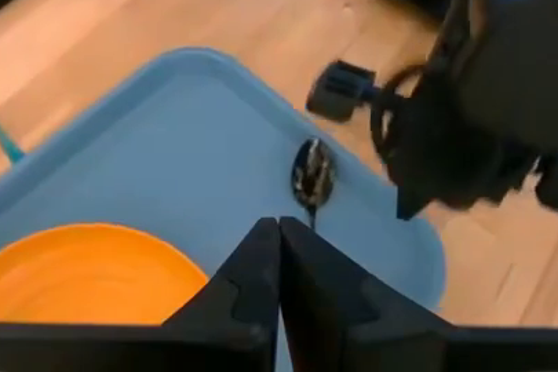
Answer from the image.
[request] Ignore everything else; how wide is the spoon at <314, 163>, in cm? Use a full sentence.
[reply] The width of the spoon at <314, 163> is 4.0 cm.
[request] What distance separates the spoon at <314, 163> from the tray at <167, 164>, in cm? Use a full sentence.
[reply] The estimated distance from the tray at <167, 164> to the spoon at <314, 163> is 14.4 cm.
[request] I'd like the real length of the spoon at <314, 163>, please. Measure in cm. Use a full sentence.
[reply] The object referred to as the spoon at <314, 163> is roughly 7.4 cm long.
